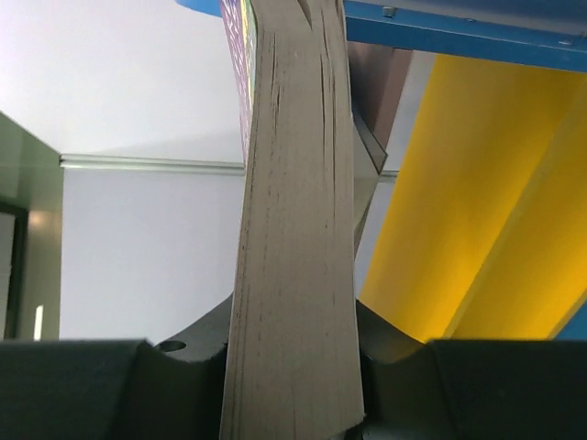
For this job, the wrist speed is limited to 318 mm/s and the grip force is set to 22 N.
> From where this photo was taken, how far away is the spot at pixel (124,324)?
About 912 mm
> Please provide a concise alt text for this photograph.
A close view from a gripper shows a wooden piece between black jaws, with white panels, a yellow surface and a blue edge behind it.
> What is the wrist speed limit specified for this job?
318 mm/s
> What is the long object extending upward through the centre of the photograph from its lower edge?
It is a long piece of wood with visible grain.
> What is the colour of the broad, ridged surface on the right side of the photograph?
Yellow
